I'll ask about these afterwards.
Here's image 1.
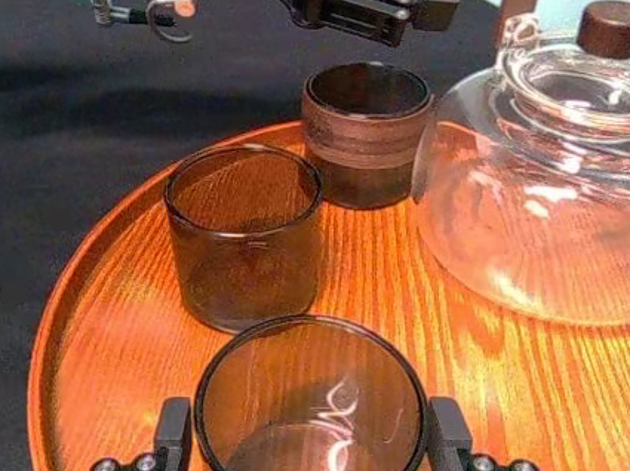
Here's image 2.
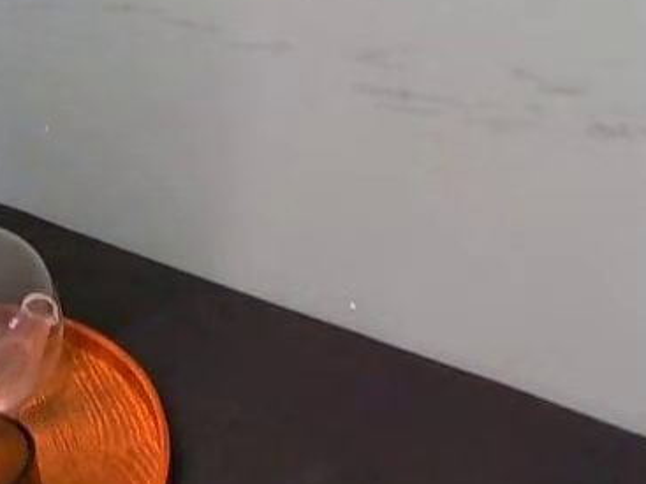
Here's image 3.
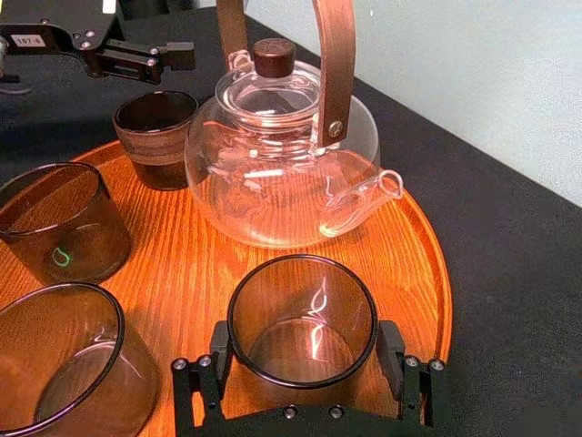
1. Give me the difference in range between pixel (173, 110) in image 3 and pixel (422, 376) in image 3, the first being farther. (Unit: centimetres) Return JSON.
{"value_cm": 17.2}
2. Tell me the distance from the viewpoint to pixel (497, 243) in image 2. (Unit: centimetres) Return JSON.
{"value_cm": 39.5}
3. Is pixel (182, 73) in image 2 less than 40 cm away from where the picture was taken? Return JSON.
{"value": false}
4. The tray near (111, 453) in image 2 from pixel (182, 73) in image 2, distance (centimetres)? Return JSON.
{"value_cm": 26.1}
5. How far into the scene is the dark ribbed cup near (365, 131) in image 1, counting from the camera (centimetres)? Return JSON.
{"value_cm": 29.8}
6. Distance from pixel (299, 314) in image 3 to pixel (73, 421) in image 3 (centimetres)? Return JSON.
{"value_cm": 11.9}
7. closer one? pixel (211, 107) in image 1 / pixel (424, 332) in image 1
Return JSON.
{"value": "pixel (424, 332) in image 1"}
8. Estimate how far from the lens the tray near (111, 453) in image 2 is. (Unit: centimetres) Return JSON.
{"value_cm": 34.6}
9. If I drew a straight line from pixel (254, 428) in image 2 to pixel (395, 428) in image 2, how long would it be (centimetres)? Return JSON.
{"value_cm": 7.6}
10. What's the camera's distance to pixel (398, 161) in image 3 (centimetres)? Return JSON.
{"value_cm": 33.7}
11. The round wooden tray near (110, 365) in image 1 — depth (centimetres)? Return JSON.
{"value_cm": 24.3}
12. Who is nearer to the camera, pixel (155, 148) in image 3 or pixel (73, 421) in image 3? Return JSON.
{"value": "pixel (73, 421) in image 3"}
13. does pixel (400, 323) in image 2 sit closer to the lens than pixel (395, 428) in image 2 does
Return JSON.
{"value": false}
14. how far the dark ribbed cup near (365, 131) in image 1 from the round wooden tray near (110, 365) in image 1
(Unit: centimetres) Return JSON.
{"value_cm": 16.5}
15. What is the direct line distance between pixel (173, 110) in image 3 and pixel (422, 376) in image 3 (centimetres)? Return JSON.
{"value_cm": 28.8}
